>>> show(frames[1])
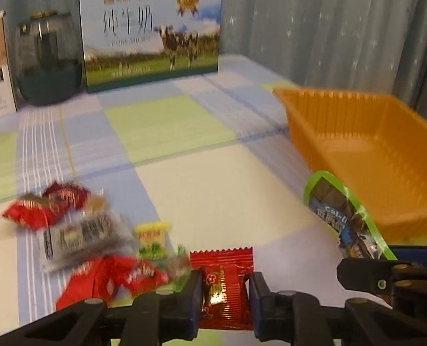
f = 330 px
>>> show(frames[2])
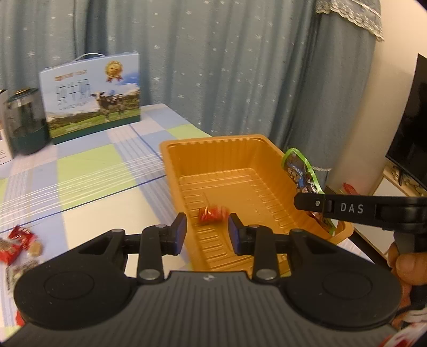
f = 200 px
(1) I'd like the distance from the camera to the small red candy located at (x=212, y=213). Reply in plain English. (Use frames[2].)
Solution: Close to 0.286 m.
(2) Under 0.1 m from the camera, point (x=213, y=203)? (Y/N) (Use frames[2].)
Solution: N.
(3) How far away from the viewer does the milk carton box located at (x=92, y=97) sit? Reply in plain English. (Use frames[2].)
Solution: Estimated at 0.429 m.
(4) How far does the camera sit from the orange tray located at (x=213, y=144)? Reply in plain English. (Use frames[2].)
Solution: That's 0.367 m.
